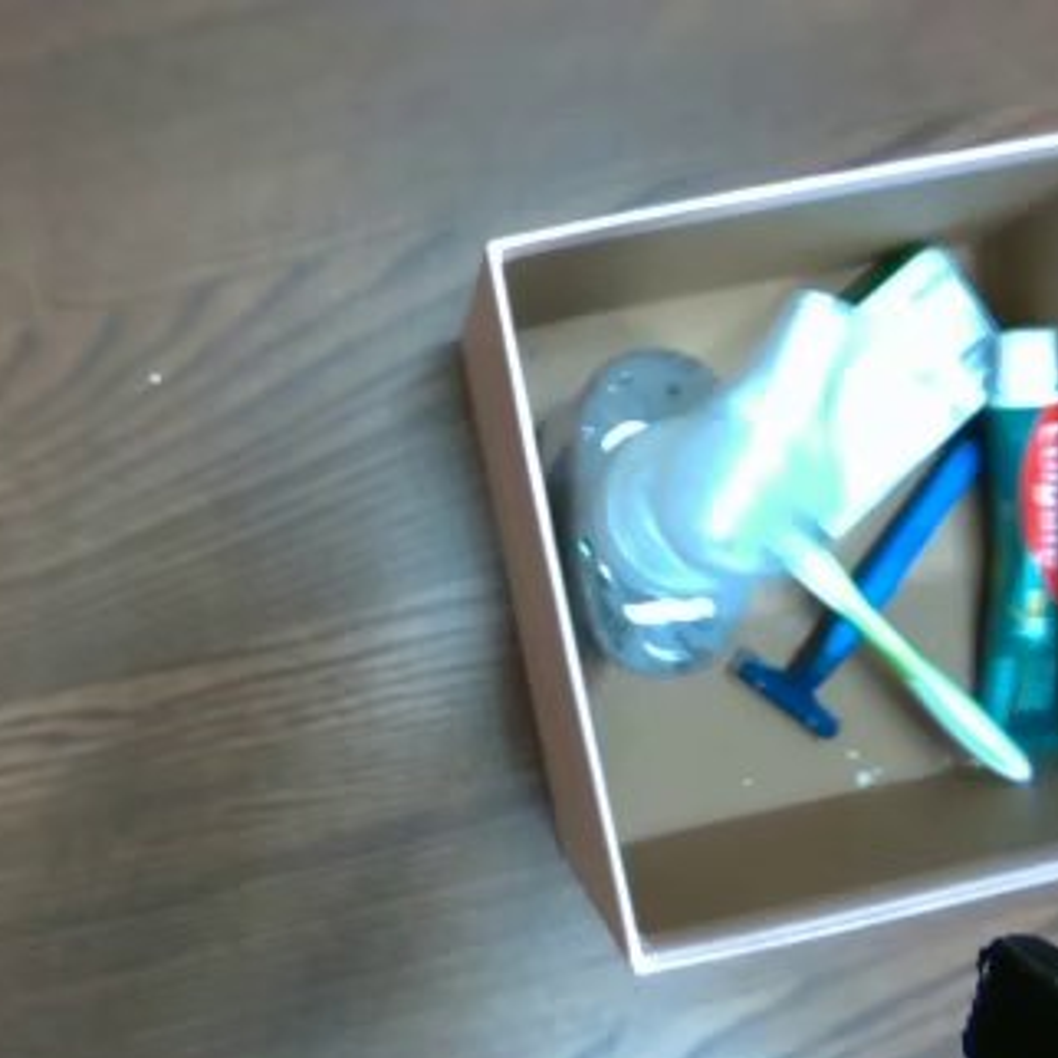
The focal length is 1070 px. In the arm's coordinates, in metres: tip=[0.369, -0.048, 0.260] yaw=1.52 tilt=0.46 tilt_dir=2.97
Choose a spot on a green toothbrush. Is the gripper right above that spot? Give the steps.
Green toothbrush: at (869, 625)
Going straight down, the gripper lands at: (400, 697)
Gap right in the picture ≈ 0.152 m
Gap up in the picture ≈ 0.027 m
Picture right, in the arm's axes = (cos(yaw), sin(yaw)) = (cos(1.52), sin(1.52)) = (0.051, 0.999)
Picture up, in the arm's axes = (-sin(yaw), cos(yaw)) = (-0.999, 0.051)
Move = gap right * picture right + gap up * picture up = 0.152 * (0.051, 0.999) + 0.027 * (-0.999, 0.051) = (-0.019, 0.153) m
Goal = tip + move = (0.369, -0.048) + (-0.019, 0.153) = (0.350, 0.105) m
Distance to move = sqrt((-0.019)^2 + 0.153^2) = 0.154 m
Lined up (within 0.02 m)? 0.154 >= 0.02, so no
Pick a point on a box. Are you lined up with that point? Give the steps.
Box: at (760, 836)
Going straight down, the gripper lands at: (400, 697)
Gap right in the picture ≈ 0.117 m
Gap up in the picture ≈ -0.042 m
Picture right, in the arm's axes = (cos(yaw), sin(yaw)) = (cos(1.52), sin(1.52)) = (0.051, 0.999)
Picture up, in the arm's axes = (-sin(yaw), cos(yaw)) = (-0.999, 0.051)
Move = gap right * picture right + gap up * picture up = 0.117 * (0.051, 0.999) + (-0.042) * (-0.999, 0.051) = (0.048, 0.115) m
Goal = tip + move = (0.369, -0.048) + (0.048, 0.115) = (0.417, 0.067) m
Distance to move = sqrt(0.048^2 + 0.115^2) = 0.125 m
Lined up (within 0.02 m)? 0.125 >= 0.02, so no
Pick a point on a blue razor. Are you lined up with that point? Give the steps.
Blue razor: at (790, 688)
Going straight down, the gripper lands at: (400, 697)
Gap right in the picture ≈ 0.133 m
Gap up in the picture ≈ 0.005 m
Picture right, in the arm's axes = (cos(yaw), sin(yaw)) = (cos(1.52), sin(1.52)) = (0.051, 0.999)
Picture up, in the arm's axes = (-sin(yaw), cos(yaw)) = (-0.999, 0.051)
Move = gap right * picture right + gap up * picture up = 0.133 * (0.051, 0.999) + 0.005 * (-0.999, 0.051) = (0.002, 0.133) m
Goal = tip + move = (0.369, -0.048) + (0.002, 0.133) = (0.371, 0.085) m
Distance to move = sqrt(0.002^2 + 0.133^2) = 0.133 m
Lined up (within 0.02 m)? 0.133 >= 0.02, so no
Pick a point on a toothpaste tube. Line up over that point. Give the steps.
Toothpaste tube: at (1030, 405)
Going straight down, the gripper lands at: (400, 697)
Gap right in the picture ≈ 0.196 m
Gap up in the picture ≈ 0.097 m
Picture right, in the arm's axes = (cos(yaw), sin(yaw)) = (cos(1.52), sin(1.52)) = (0.051, 0.999)
Picture up, in the arm's axes = (-sin(yaw), cos(yaw)) = (-0.999, 0.051)
Move = gap right * picture right + gap up * picture up = 0.196 * (0.051, 0.999) + 0.097 * (-0.999, 0.051) = (-0.087, 0.201) m
Goal = tip + move = (0.369, -0.048) + (-0.087, 0.201) = (0.282, 0.153) m
Distance to move = sqrt((-0.087)^2 + 0.201^2) = 0.219 m
Lined up before moving (within 0.02 m)? 0.219 >= 0.02, so no
